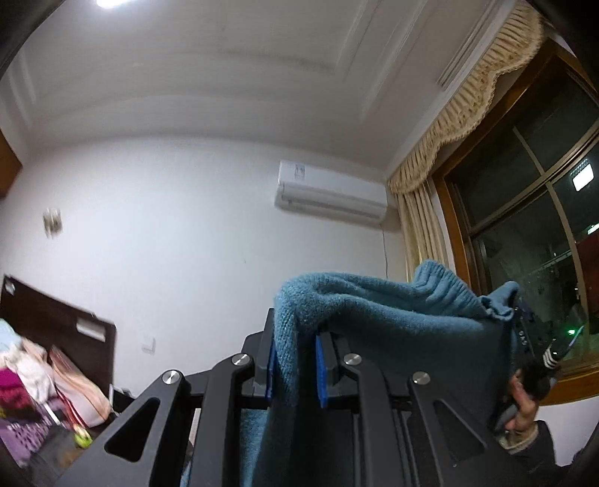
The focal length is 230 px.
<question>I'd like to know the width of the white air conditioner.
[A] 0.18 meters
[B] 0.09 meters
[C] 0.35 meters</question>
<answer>C</answer>
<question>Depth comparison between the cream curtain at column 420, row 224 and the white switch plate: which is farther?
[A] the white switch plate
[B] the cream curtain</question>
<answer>B</answer>
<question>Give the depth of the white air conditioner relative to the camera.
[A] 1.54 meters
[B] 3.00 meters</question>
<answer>A</answer>
